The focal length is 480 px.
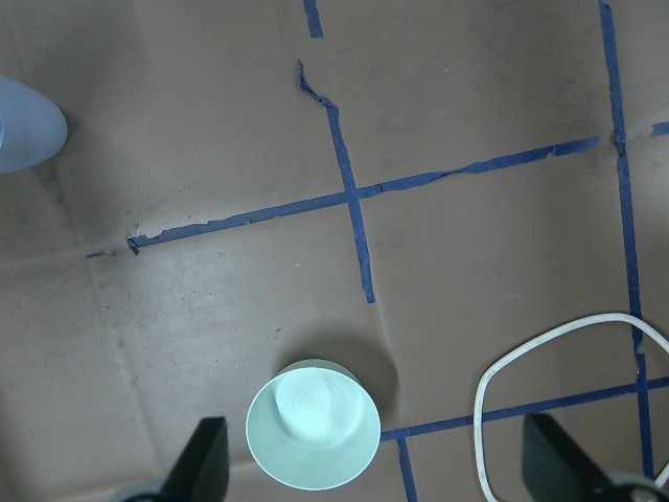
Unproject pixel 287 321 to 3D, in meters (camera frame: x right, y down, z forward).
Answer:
(-0.050, 0.069, 0.453)

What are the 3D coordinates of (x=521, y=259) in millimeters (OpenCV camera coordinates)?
(164, 11, 439)

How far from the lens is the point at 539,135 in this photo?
41.6cm

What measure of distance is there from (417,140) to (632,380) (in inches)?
12.21

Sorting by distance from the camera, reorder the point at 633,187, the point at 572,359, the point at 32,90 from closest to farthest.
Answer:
the point at 32,90
the point at 633,187
the point at 572,359

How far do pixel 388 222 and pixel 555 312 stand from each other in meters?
0.18

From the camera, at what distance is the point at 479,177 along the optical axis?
1.391ft

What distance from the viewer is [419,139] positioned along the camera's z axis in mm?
418

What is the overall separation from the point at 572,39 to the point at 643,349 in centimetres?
29.1

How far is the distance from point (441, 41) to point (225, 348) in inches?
13.20

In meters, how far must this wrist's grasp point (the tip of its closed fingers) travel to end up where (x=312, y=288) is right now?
0.29

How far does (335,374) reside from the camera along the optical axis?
0.46 m

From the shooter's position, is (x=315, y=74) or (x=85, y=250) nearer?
(x=315, y=74)

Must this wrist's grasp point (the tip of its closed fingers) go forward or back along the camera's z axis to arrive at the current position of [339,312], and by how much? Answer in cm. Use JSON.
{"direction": "forward", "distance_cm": 29.1}

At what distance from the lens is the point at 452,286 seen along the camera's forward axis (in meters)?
0.45

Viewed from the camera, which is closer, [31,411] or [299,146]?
[299,146]

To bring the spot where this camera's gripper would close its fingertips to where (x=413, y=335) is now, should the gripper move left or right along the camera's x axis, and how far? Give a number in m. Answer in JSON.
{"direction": "right", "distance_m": 0.057}

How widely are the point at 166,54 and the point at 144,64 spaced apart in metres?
0.02

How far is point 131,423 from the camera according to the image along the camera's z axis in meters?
0.48

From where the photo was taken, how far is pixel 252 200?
430 mm

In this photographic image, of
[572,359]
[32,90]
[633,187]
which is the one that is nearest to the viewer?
[32,90]

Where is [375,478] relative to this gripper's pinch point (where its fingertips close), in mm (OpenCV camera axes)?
(24, 172, 326)

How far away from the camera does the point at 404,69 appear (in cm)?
40.6

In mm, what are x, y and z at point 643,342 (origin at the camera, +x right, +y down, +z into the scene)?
(285, 89, 454)

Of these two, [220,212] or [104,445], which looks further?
[104,445]

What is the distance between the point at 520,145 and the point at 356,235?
0.16 meters

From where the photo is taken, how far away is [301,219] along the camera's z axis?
0.43 m
